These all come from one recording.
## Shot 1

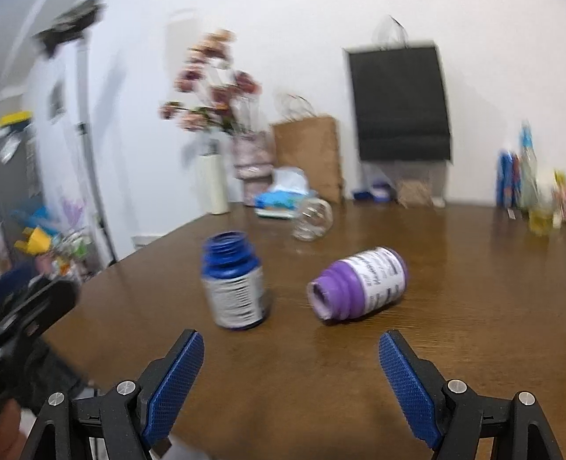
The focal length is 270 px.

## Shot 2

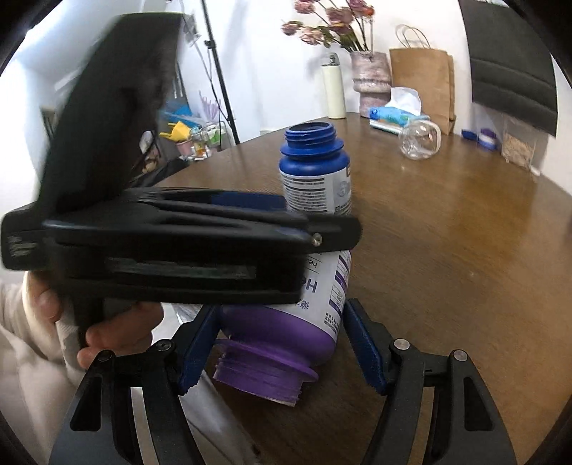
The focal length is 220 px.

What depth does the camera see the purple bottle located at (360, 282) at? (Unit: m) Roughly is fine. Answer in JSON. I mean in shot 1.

{"result_m": 0.24}

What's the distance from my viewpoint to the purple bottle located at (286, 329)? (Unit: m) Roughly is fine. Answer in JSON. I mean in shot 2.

{"result_m": 0.08}

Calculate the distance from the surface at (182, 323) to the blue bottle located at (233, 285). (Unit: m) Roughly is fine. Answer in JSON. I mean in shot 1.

{"result_m": 0.11}

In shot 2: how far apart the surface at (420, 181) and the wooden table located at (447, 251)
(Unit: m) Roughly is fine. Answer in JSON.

{"result_m": 0.14}

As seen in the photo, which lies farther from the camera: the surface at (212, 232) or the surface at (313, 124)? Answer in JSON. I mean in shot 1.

{"result": "surface at (313, 124)"}

